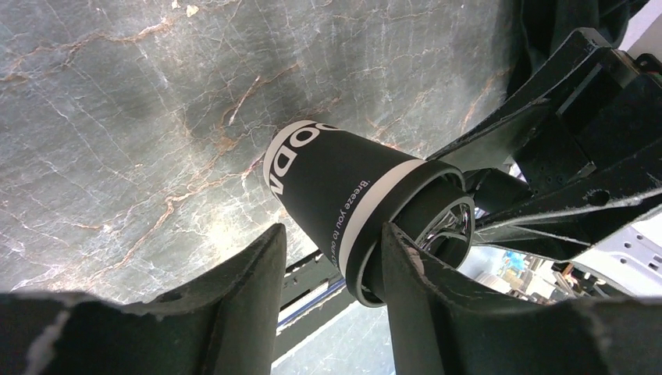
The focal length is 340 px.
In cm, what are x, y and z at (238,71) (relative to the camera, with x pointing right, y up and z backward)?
(-5.5, 6.6, -18.9)

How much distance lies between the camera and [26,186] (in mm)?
150

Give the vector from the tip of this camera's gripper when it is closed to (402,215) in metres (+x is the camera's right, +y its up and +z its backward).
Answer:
(0.033, 0.006, -0.008)

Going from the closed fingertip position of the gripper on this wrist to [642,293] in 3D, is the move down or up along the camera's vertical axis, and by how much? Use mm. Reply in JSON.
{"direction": "down", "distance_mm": 95}

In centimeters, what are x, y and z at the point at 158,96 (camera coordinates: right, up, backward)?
(-8.9, 4.6, -16.8)

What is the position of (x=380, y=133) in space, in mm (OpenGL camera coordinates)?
(39, 49, -301)

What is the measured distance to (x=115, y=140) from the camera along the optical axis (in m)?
0.164

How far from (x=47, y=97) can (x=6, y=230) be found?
65 millimetres

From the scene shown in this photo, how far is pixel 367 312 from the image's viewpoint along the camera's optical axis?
45.7cm

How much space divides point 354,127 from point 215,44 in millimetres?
129

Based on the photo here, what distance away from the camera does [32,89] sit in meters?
0.136

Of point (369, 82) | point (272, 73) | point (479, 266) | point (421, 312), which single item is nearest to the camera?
point (421, 312)

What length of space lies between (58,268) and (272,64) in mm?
159

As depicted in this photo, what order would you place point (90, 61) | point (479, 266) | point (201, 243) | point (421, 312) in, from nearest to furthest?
point (421, 312), point (90, 61), point (201, 243), point (479, 266)

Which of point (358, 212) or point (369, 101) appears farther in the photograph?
point (369, 101)

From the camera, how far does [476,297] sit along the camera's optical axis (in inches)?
2.78

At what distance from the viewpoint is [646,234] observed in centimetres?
36.6

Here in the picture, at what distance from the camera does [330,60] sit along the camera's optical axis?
0.228m

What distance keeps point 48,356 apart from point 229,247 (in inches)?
8.76

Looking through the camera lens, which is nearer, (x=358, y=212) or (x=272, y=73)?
(x=358, y=212)

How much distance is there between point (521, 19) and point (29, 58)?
0.388 metres

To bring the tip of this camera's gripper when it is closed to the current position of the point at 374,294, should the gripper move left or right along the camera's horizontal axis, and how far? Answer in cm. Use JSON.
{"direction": "right", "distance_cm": 2.1}

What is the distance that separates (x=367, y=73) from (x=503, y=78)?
242 mm

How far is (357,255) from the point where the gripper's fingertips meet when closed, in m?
0.017

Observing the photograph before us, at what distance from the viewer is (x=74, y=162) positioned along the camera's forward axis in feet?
0.516

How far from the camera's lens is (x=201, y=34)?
16.8 centimetres
